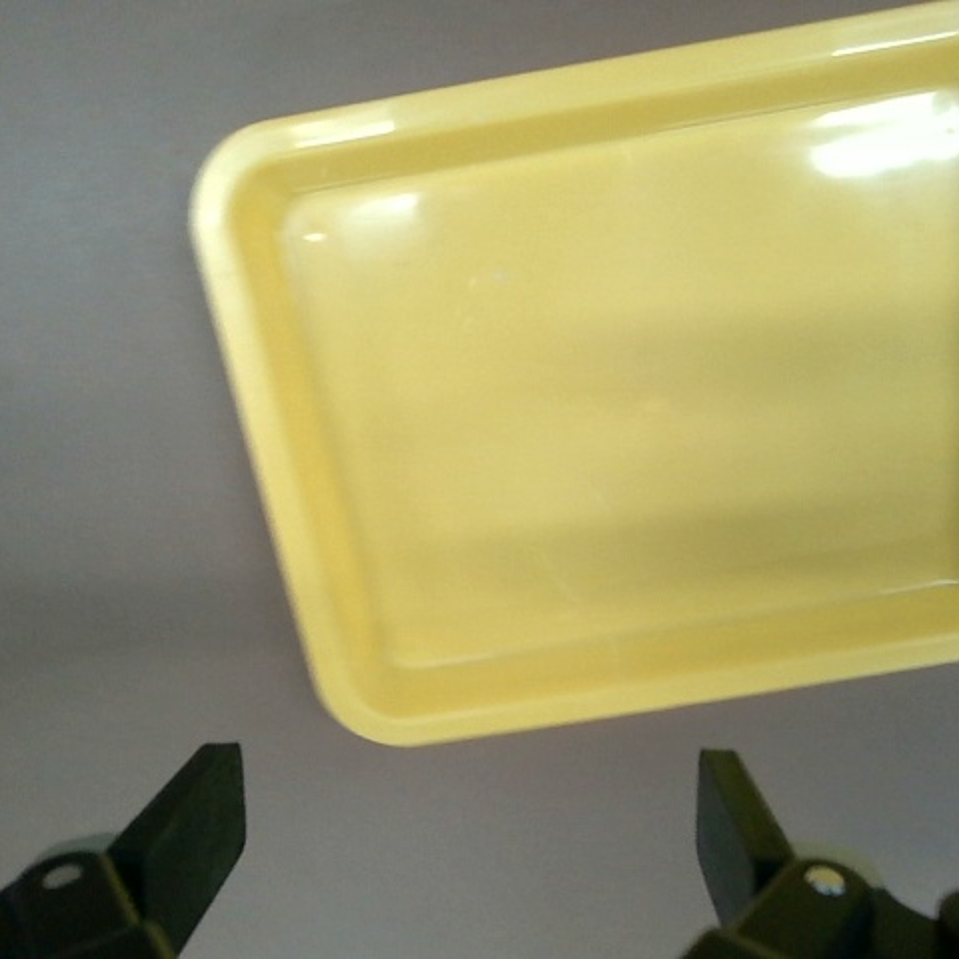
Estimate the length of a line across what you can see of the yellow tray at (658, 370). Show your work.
Physical span ≈ 26.5 cm
Edge pixels: (626, 59), (737, 694)
Span in the image = √((737 − 626)² + (694 − 59)²) = 645 px
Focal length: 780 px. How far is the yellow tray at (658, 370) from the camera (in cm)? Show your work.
Distance from the camera = focal length × physical span ÷ span in the image = 780 × 26.5 ÷ 645 = 32.0 cm
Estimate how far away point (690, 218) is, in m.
0.317
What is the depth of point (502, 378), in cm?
33.5
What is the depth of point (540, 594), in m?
0.364
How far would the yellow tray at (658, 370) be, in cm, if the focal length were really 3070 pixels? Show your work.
Distance from the camera = focal length × physical span ÷ span in the image = 3070 × 26.5 ÷ 645 = 126.1 cm
